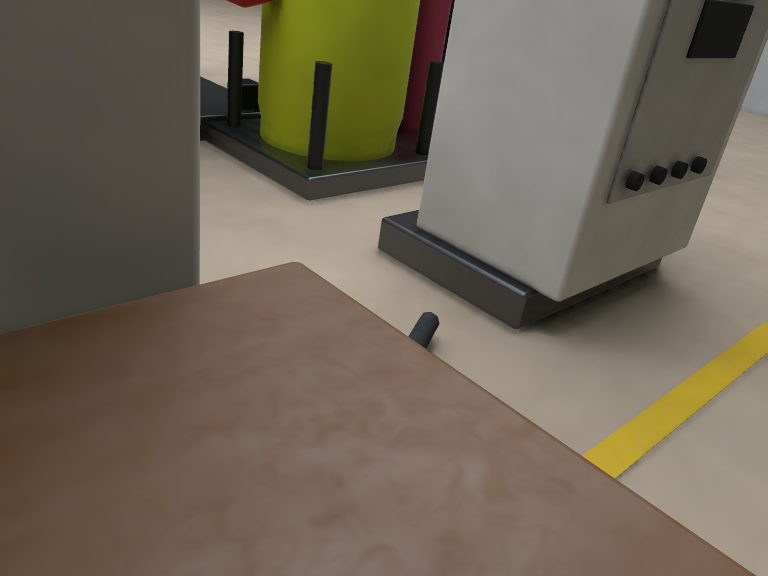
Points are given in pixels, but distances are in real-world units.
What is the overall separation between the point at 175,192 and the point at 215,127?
320.8 cm

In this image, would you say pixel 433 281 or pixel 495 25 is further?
pixel 433 281

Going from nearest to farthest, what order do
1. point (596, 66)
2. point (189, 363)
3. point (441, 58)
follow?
point (189, 363) < point (596, 66) < point (441, 58)

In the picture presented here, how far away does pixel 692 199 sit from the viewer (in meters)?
2.593

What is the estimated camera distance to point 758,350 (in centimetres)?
238.6

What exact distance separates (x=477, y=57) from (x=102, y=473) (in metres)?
2.078

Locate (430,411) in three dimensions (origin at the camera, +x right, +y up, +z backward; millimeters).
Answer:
(33, -87, -454)

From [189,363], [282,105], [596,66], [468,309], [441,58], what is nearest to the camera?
[189,363]

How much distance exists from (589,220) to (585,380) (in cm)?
51.0

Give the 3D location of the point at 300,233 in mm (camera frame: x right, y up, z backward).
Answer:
(-357, 233, -2770)

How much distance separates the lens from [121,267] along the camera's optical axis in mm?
574

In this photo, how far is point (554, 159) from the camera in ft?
6.751

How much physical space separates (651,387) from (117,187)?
1.926 meters

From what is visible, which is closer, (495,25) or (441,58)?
(495,25)

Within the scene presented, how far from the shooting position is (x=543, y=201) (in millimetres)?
2124

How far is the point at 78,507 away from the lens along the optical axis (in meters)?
0.343

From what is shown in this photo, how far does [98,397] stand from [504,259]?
1983mm

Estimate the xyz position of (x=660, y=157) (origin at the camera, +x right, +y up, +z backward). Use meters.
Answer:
(0.930, 0.439, -2.176)

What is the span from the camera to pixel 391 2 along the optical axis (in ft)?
10.003

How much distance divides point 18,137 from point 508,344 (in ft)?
6.168

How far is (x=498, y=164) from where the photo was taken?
7.293 ft

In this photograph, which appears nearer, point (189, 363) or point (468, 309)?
point (189, 363)

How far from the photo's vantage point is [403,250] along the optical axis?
102.49 inches
